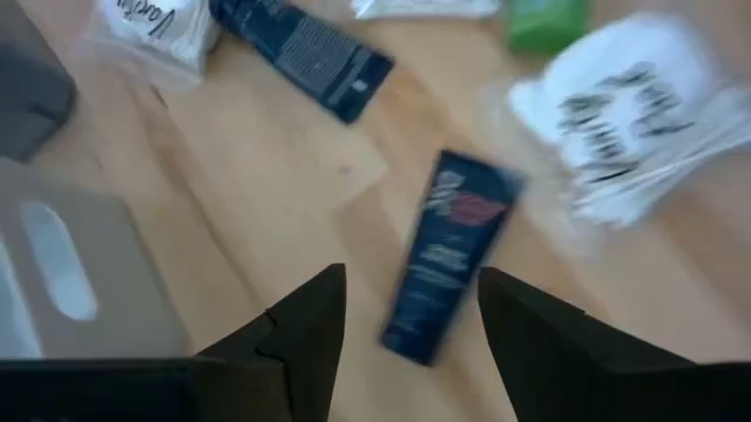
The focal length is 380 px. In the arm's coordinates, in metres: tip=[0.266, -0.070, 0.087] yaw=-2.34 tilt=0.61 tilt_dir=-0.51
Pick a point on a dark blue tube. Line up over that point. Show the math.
Dark blue tube: pixel (475, 189)
Spot straight below the gripper: (429, 291)
Error right in the image: about 0.026 m
Error up in the image: about 0.052 m
Image right, in the arm's axes = (cos(yaw), sin(yaw)) = (cos(-2.34), sin(-2.34)) = (-0.696, -0.718)
Image up, in the arm's axes = (-sin(yaw), cos(yaw)) = (0.718, -0.696)
Move = error right * image right + error up * image up = 0.026 * (-0.696, -0.718) + 0.052 * (0.718, -0.696) = (0.019, -0.055) m
Goal = tip + move = (0.266, -0.070) + (0.019, -0.055) = (0.285, -0.125) m
Length of the move = sqrt(0.019^2 + (-0.055)^2) = 0.058 m
Lined up before the move (within 0.02 m)? 0.058 >= 0.02, so no
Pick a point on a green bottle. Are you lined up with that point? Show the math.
Green bottle: pixel (546, 24)
Spot straight below the gripper: (429, 291)
Error right in the image: about 0.064 m
Error up in the image: about 0.128 m
Image right, in the arm's axes = (cos(yaw), sin(yaw)) = (cos(-2.34), sin(-2.34)) = (-0.696, -0.718)
Image up, in the arm's axes = (-sin(yaw), cos(yaw)) = (0.718, -0.696)
Move = error right * image right + error up * image up = 0.064 * (-0.696, -0.718) + 0.128 * (0.718, -0.696) = (0.047, -0.135) m
Goal = tip + move = (0.266, -0.070) + (0.047, -0.135) = (0.313, -0.205) m
Length of the move = sqrt(0.047^2 + (-0.135)^2) = 0.143 m
Lined up (within 0.02 m)? 0.143 >= 0.02, so no
